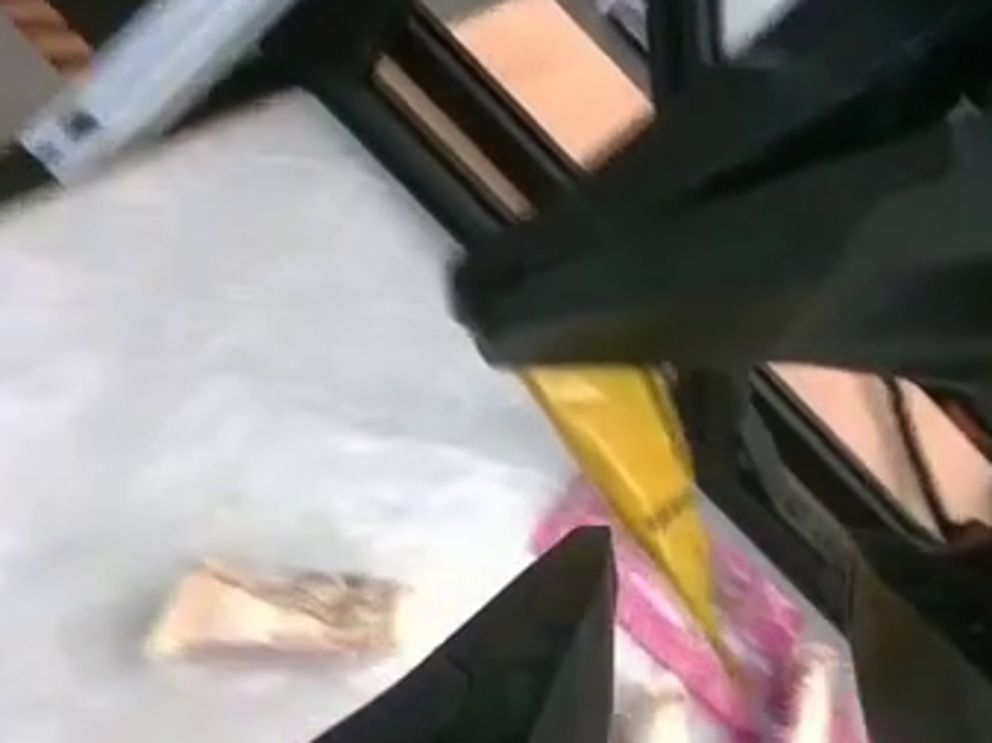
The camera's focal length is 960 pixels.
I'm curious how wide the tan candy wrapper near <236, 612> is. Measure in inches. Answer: 0.8 in
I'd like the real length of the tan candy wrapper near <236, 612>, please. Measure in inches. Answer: 2.5 in
